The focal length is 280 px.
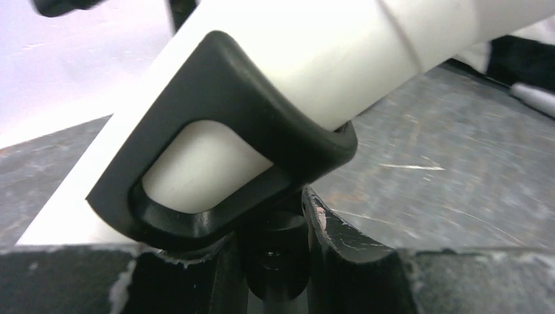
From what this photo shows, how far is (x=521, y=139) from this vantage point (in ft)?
1.148

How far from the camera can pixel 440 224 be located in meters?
0.270

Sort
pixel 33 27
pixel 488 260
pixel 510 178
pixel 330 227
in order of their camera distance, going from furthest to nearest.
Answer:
pixel 33 27, pixel 510 178, pixel 330 227, pixel 488 260

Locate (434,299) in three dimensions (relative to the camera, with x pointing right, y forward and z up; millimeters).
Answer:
(17, 30, -15)

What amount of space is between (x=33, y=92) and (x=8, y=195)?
0.148 m

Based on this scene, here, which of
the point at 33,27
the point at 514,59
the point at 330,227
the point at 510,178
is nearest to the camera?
the point at 330,227

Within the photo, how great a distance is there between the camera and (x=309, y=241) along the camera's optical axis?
0.261 ft

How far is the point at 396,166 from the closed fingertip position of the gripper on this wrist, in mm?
220

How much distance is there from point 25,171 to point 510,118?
0.623 meters

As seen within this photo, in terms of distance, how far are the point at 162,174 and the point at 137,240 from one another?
0.015 m

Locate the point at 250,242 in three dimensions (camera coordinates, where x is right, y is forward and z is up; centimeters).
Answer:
(-0.9, 7.9, -2.4)

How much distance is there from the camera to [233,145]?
5.6 centimetres

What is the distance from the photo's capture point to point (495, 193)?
293 millimetres

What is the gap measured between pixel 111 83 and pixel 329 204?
366mm

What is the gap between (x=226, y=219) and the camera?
6.5 centimetres

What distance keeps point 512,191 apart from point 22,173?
1.812ft

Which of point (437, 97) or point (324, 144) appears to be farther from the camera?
point (437, 97)

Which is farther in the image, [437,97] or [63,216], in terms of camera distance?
[437,97]

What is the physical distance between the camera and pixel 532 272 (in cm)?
3.1

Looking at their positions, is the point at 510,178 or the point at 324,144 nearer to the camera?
the point at 324,144

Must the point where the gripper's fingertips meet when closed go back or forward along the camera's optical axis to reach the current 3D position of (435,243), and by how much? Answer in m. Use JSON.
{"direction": "forward", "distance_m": 0.107}

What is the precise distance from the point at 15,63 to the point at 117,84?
0.369ft

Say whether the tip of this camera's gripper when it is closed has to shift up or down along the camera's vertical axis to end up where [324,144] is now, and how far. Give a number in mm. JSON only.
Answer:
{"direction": "up", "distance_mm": 21}

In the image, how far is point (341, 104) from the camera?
0.178ft

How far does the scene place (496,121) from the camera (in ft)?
1.234

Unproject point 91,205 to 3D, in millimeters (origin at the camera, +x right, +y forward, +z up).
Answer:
(-41, 61, -10)

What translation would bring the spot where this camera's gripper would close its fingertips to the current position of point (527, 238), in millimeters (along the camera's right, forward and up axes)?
(226, 107, -55)
